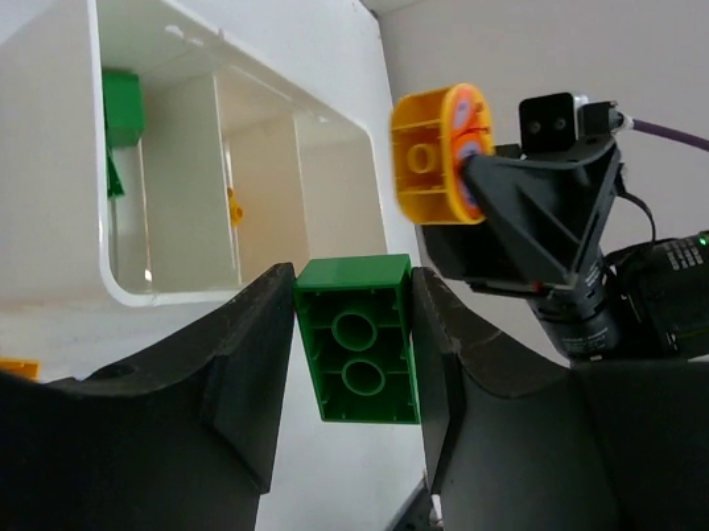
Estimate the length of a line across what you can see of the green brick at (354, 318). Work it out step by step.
Actual size ≈ 4.8 cm
Edges: (351, 258), (361, 422)
Size in the image = √((361 - 351)² + (422 - 258)²) = 164 px
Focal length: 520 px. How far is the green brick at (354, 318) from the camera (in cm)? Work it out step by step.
Depth = focal length × actual size / size in the image = 520 × 4.8 / 164 = 15.2 cm
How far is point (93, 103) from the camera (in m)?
0.189
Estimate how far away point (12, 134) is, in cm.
21.9
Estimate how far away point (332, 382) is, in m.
0.154
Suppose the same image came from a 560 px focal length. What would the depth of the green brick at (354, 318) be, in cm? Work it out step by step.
Depth = focal length × actual size / size in the image = 560 × 4.8 / 164 = 16.4 cm
